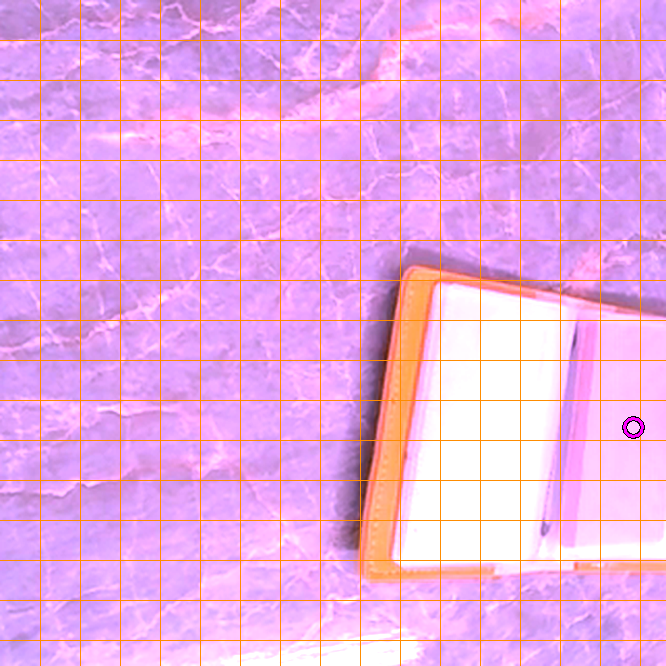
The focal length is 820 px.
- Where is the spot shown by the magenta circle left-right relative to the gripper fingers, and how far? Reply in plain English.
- The off-center distance of the spot shown by the magenta circle from the gripper centerline is 10.3 centimeters to the right.
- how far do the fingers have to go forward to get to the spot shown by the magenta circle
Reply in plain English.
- The forward offset of the spot shown by the magenta circle from the gripper's fingertips along the gripper's axis is 18.9 centimeters.
